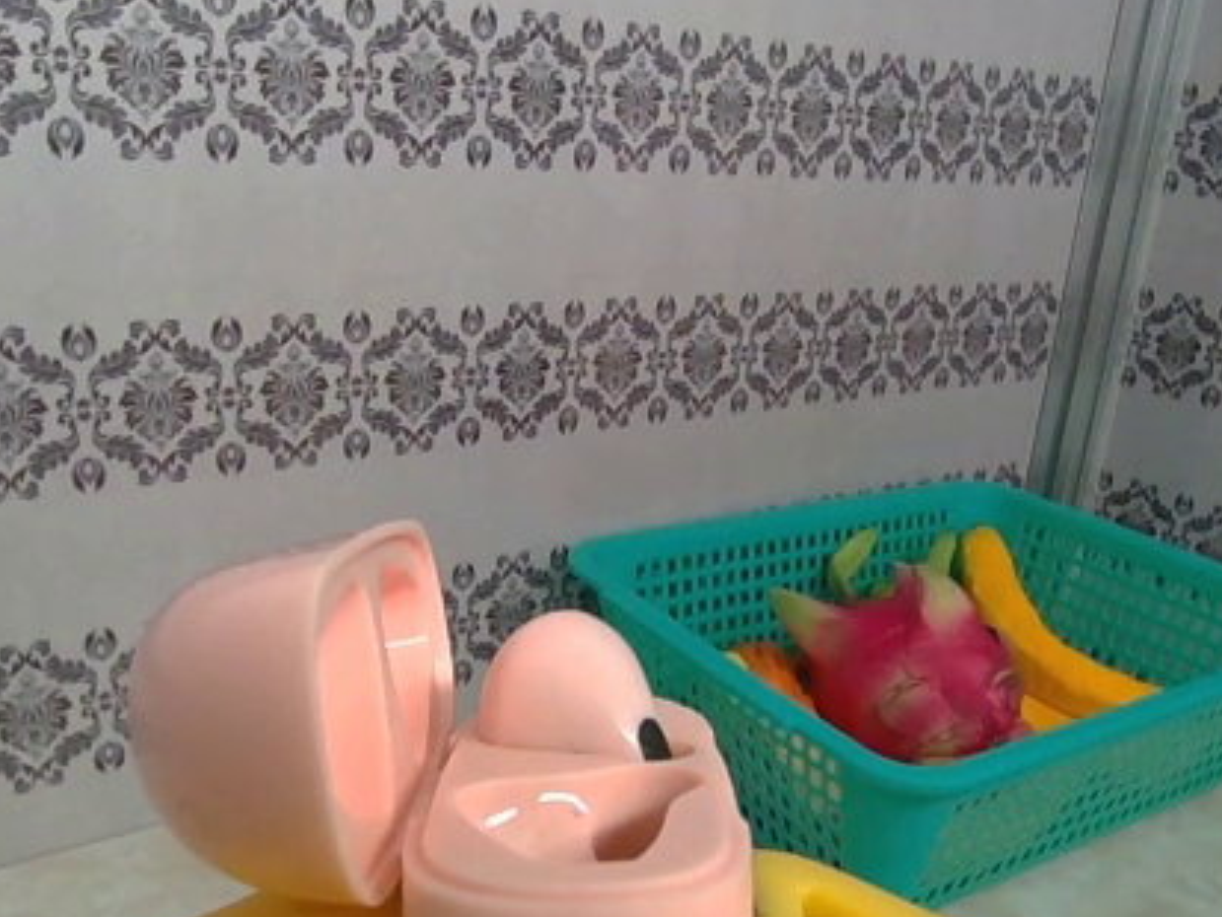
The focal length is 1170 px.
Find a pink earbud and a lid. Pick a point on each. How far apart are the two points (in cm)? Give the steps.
Pink earbud: at (569, 690), depth ≈ 8.1 cm
Lid: at (291, 681), depth ≈ 6.6 cm
Difference across the image ≈ 1.6 cm
Depth difference = 8.1 − 6.6 = 1.5 cm
Straight-line distance = √(difference across the image² + depth difference²) = √(1.6² + 1.5²) = 2.2 cm
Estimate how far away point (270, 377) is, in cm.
51.3
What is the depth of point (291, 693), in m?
0.065
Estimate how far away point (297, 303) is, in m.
0.510
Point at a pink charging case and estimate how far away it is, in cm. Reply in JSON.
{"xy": [560, 838], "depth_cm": 7.1}
